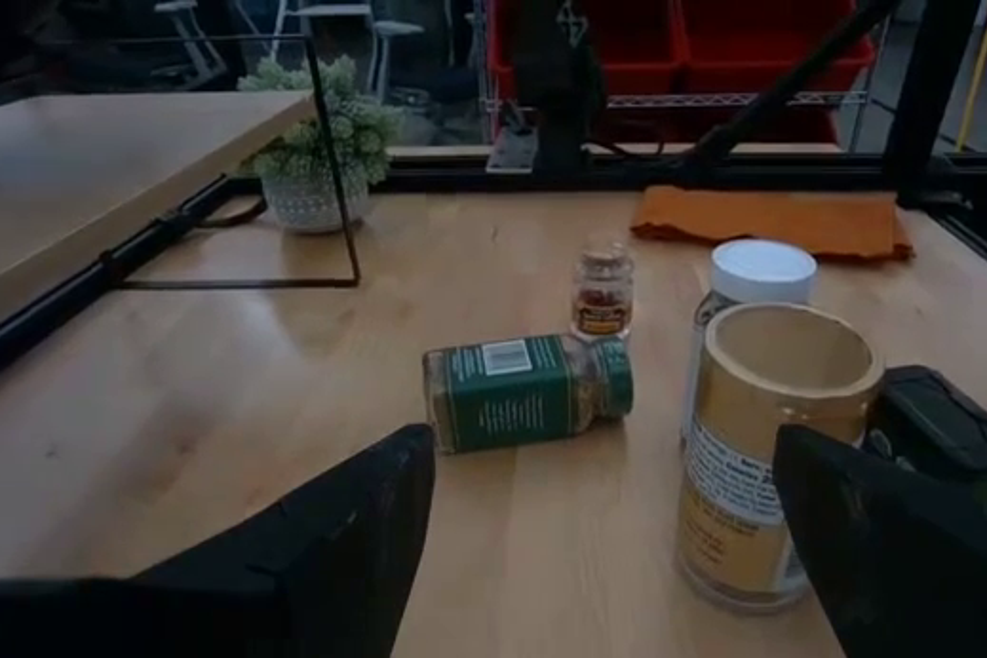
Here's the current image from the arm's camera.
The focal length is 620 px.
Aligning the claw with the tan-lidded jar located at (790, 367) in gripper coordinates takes 0.077m to the right and 0.029m down.
